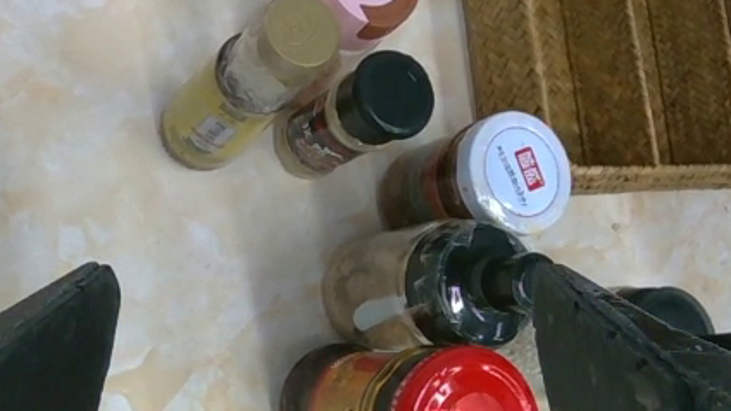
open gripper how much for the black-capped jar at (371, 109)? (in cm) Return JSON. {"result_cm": 4}
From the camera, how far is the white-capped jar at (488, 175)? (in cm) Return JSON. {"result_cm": 35}
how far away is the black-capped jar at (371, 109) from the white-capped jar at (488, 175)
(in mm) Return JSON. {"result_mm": 70}
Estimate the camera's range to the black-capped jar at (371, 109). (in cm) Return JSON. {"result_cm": 33}
